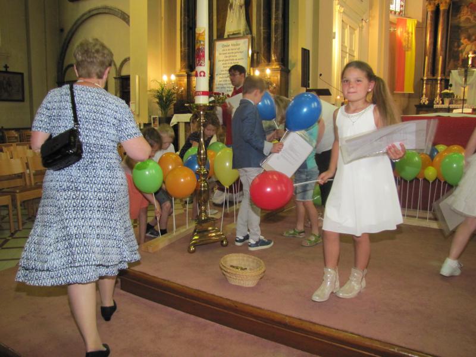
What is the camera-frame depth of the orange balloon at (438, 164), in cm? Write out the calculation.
Opposite edges: (445, 149), (439, 180)
Real size across the line of sight: about 29.9 cm
Apparent size = sqrt((445 - 439)^2 + (180 - 149)^2) = 32 px
Focal length: about 410 px
Distance = focal length * real size / apparent size = 410 * 29.9 / 32 = 383.1 cm
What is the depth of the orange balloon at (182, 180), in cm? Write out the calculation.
Opposite edges: (180, 165), (180, 198)
Real size across the line of sight: about 26.1 cm
Apparent size = 198 - 165 = 33 px
Distance = focal length * real size / apparent size = 410 * 26.1 / 33 = 324.3 cm
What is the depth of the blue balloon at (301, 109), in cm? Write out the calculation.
Opposite edges: (303, 92), (303, 130)
Real size across the line of sight: about 27.1 cm
Apparent size = 130 - 92 = 38 px
Distance = focal length * real size / apparent size = 410 * 27.1 / 38 = 292.4 cm
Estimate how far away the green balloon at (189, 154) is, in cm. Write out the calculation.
Opposite edges: (183, 158), (197, 148)
Real size across the line of sight: about 18.3 cm
Apparent size = sqrt((197 - 183)^2 + (158 - 148)^2) = 17 px
Distance = focal length * real size / apparent size = 410 * 18.3 / 17 = 441.4 cm
